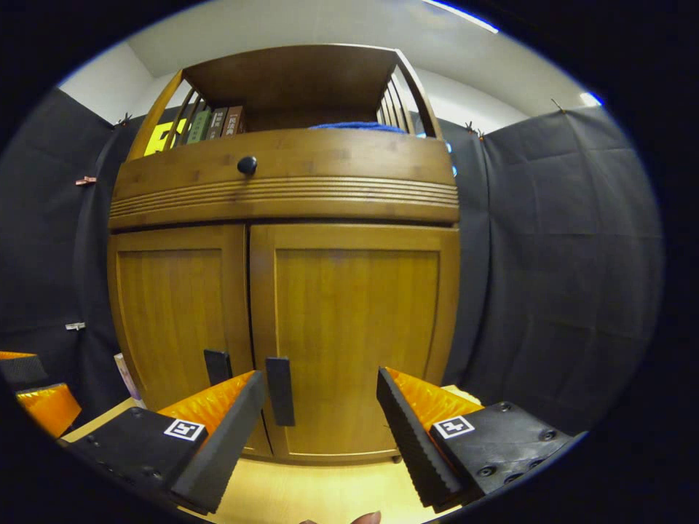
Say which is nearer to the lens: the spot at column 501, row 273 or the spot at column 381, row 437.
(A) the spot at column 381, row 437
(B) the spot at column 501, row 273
A
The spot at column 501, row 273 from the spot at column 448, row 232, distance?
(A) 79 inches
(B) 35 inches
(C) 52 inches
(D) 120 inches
B
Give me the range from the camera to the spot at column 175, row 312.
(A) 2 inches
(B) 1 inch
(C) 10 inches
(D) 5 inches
C
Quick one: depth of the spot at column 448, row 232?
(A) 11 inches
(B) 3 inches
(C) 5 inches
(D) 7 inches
A
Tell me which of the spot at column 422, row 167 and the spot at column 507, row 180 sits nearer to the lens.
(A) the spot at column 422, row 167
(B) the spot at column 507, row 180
A
